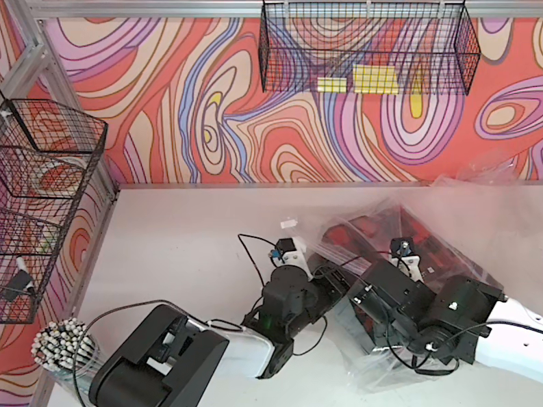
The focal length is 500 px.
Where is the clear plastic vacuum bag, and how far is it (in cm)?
(407, 286), 57.8 cm
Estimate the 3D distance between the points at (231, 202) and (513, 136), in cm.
69.7
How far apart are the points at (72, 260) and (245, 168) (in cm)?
43.8
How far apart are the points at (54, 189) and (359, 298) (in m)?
0.561
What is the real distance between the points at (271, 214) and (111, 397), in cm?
65.5
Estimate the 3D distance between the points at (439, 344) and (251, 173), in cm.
83.4
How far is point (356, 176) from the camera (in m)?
1.260
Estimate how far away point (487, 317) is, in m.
0.509
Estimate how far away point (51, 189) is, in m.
0.824
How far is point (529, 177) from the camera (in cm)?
127.2
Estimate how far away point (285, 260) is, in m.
0.866
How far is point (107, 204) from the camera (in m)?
1.256
